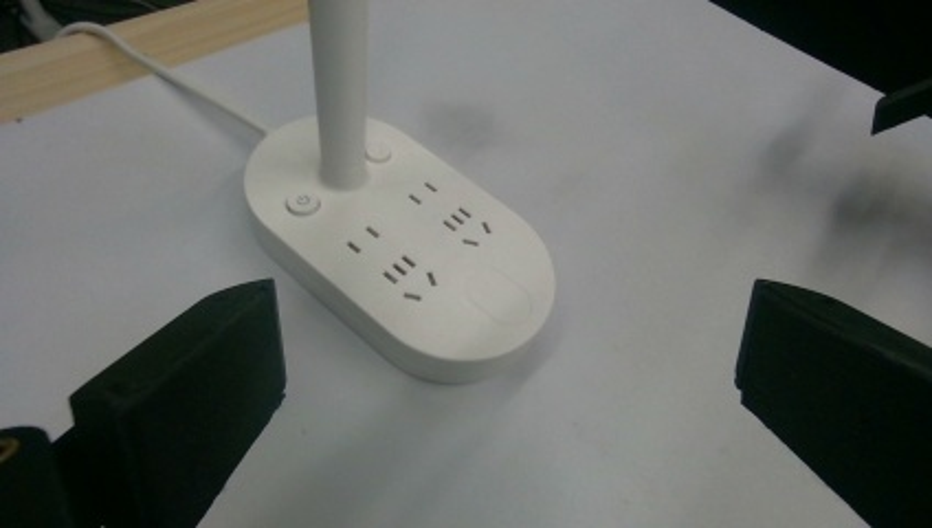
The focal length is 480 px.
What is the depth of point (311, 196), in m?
0.24
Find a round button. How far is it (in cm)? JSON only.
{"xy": [302, 203], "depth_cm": 23.5}
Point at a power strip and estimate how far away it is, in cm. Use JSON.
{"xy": [409, 249], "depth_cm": 23.5}
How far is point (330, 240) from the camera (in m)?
0.23
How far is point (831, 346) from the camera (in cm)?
7.1
